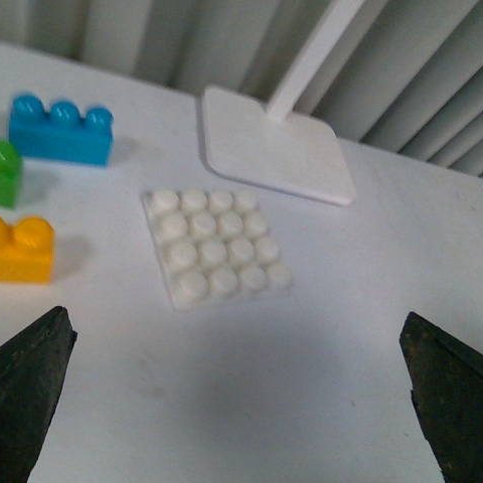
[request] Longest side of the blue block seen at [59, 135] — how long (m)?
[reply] 0.093
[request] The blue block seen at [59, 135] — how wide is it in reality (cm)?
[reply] 5.8
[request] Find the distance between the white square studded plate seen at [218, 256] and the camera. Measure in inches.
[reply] 15.0
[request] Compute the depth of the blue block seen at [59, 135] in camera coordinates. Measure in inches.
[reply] 14.8
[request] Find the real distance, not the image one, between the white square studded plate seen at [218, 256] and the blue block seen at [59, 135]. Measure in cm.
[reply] 18.8
